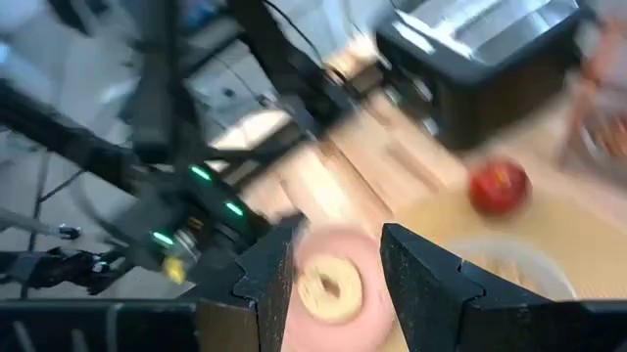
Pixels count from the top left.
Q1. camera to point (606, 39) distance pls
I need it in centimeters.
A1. I'd say 29.0 cm.

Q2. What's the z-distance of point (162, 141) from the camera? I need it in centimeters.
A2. It's about 32.9 cm away.

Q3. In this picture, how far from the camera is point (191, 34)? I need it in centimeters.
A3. That's 103.3 cm.

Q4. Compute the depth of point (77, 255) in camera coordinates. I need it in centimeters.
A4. Point (77, 255) sits about 63.9 cm away.

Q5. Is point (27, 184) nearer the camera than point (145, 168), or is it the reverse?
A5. Point (145, 168), it seems.

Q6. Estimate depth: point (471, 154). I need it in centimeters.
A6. Close to 52.8 cm.

